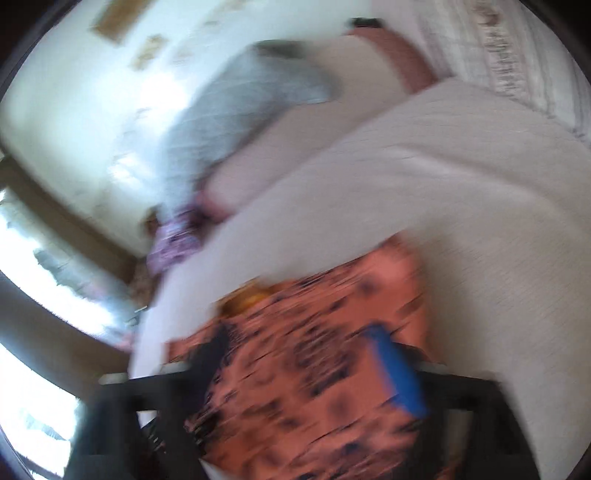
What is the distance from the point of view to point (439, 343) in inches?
6.20

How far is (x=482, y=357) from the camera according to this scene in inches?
4.90

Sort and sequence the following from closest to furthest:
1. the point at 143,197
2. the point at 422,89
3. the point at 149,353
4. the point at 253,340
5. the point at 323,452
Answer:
the point at 323,452, the point at 253,340, the point at 422,89, the point at 149,353, the point at 143,197

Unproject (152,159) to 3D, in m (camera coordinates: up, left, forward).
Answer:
(0.451, 0.662, 0.806)

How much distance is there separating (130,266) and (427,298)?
147.5cm

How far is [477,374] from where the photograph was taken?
0.120m

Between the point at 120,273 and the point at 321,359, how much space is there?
137.6cm

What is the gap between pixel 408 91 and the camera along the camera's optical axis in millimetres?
380

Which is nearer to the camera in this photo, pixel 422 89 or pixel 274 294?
pixel 274 294

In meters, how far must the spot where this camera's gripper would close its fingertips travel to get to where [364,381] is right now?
0.084

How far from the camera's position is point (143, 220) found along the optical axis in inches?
39.58

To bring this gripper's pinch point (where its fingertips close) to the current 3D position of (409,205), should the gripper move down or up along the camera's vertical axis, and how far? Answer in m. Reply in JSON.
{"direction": "up", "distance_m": 0.103}

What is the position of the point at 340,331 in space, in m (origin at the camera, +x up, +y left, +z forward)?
(-0.067, -0.039, 0.201)

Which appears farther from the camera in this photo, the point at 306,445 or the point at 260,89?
the point at 260,89

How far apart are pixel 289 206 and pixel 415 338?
1.173 ft

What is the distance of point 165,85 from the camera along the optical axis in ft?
1.832

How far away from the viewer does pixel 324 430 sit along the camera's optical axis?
14.9 centimetres

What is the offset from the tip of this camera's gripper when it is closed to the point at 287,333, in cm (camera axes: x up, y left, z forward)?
(-4.5, 1.3, 11.3)

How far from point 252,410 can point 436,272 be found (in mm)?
237

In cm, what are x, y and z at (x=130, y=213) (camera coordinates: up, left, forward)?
(26.3, 98.6, 104.9)

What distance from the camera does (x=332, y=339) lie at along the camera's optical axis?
20.2 cm

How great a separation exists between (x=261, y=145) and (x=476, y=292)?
53.7cm

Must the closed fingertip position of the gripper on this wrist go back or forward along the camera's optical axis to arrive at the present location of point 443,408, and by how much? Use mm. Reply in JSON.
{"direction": "back", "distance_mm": 76}

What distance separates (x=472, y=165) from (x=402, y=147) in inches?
5.32

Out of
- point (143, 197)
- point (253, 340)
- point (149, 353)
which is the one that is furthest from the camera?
point (143, 197)

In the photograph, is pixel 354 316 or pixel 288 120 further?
pixel 288 120

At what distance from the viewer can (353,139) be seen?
0.438 meters
